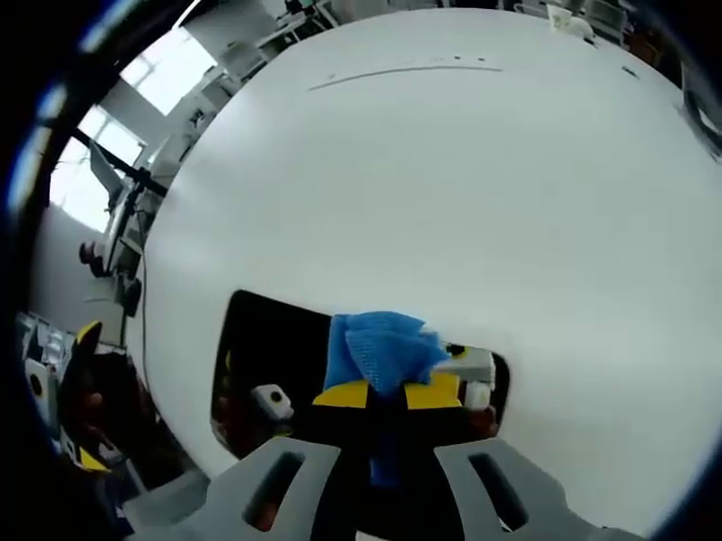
Question: In this picture, how far from the camera is the spot at pixel (493, 167)?
A) 5.1 cm
B) 7.3 cm
C) 10.6 cm
D) 15.3 cm
Answer: D)

Question: Of the spot at pixel (288, 301) and the spot at pixel (470, 275), which is a longer way from the camera?
A) the spot at pixel (470, 275)
B) the spot at pixel (288, 301)
Answer: B)

Question: Is the camera more than 47 cm away from the spot at pixel (327, 120)?
A) No
B) Yes
Answer: A)

Question: What depth would a depth sensor at the camera report for the spot at pixel (446, 221)?
A) 3.7 cm
B) 1.8 cm
C) 7.5 cm
D) 15.3 cm
Answer: D)

Question: Looking at this photo, what's the depth of the spot at pixel (390, 275)?
A) 15.4 cm
B) 28.9 cm
Answer: A)

Question: Roughly how far is the spot at pixel (493, 167) from the spot at pixel (372, 211) in the actual scene?
A) 10.1 cm
B) 5.8 cm
Answer: A)

